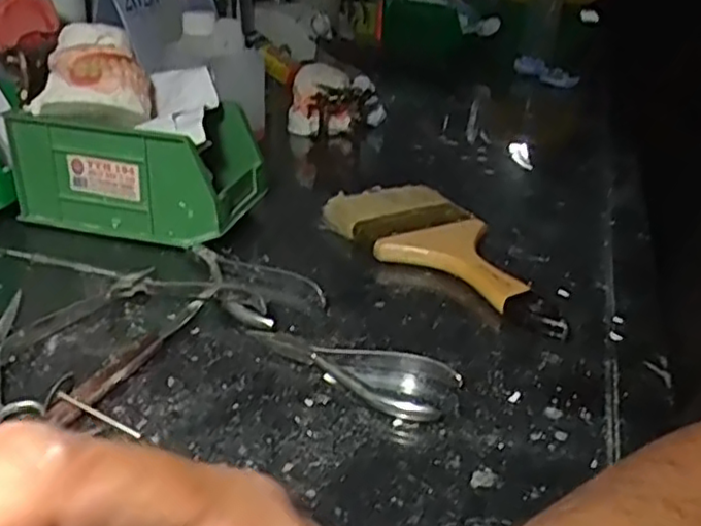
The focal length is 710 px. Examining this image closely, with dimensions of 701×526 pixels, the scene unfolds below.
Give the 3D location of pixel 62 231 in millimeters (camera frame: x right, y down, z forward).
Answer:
(-223, -24, 547)

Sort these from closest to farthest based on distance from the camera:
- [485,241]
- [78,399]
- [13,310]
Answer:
1. [78,399]
2. [13,310]
3. [485,241]

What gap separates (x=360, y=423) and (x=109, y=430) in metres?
0.123

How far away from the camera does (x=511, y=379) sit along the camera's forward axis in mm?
400

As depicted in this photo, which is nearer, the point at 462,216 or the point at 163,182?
the point at 163,182

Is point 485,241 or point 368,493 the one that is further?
point 485,241

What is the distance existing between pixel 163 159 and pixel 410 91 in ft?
3.697

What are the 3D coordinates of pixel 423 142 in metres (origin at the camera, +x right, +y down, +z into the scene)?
(0.079, -0.131, 0.772)

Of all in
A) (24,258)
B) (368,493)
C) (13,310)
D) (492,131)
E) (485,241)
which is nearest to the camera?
(368,493)

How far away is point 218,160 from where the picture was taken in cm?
57.5

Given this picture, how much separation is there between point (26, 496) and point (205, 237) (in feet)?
1.378

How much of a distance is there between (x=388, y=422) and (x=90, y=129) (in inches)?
12.19

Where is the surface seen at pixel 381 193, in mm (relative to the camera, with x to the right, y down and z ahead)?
(27, -59, 596)

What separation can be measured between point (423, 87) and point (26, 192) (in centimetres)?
110.5

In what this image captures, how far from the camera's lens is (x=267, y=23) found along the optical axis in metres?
1.160

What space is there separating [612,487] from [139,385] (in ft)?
0.796

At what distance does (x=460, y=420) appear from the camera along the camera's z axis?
36.6 cm

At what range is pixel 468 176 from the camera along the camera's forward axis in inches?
28.43

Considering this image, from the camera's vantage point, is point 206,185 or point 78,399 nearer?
point 78,399

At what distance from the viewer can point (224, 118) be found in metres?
0.569

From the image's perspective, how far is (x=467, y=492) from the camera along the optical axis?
0.319 meters

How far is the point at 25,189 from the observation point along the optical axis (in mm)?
540

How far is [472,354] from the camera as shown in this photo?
1.373 ft
